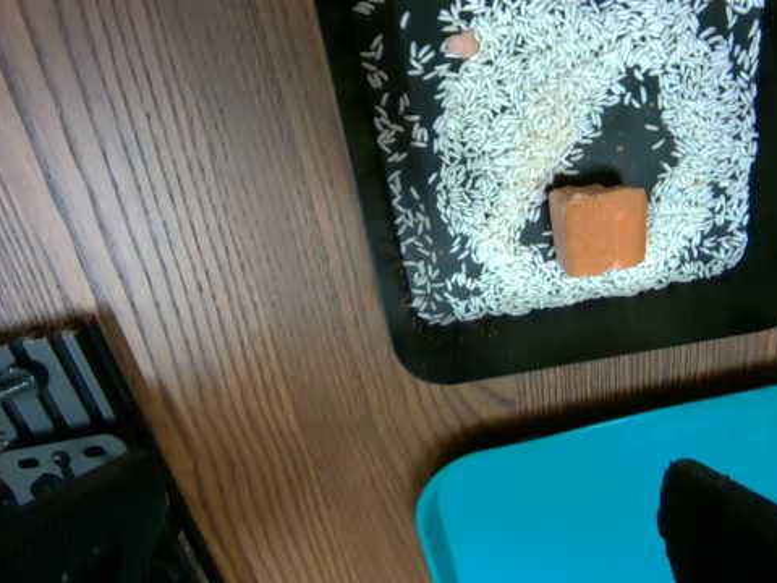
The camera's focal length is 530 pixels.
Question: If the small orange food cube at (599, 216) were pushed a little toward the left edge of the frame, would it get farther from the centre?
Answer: no

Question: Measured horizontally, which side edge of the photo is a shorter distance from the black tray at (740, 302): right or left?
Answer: right

